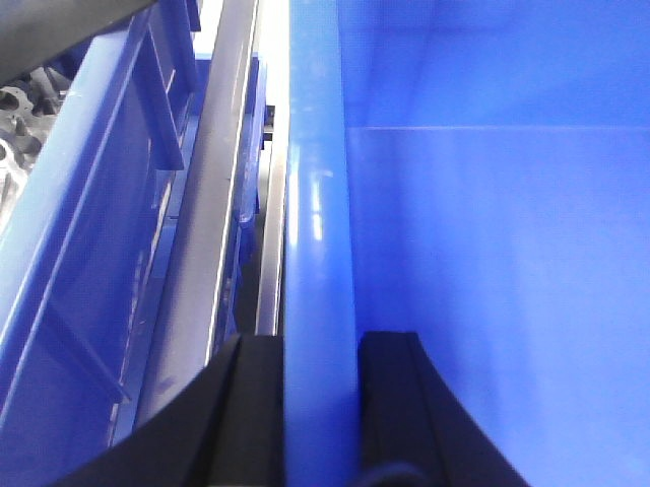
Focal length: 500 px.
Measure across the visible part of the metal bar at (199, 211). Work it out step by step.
True size ~ 3.8 cm
Opposite edges: (181, 208), (232, 218)
Size in the image = sqrt((232 - 181)**2 + (218 - 208)**2) = 52 px
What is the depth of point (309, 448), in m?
0.084
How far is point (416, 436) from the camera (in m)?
0.076
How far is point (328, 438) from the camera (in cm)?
8.5
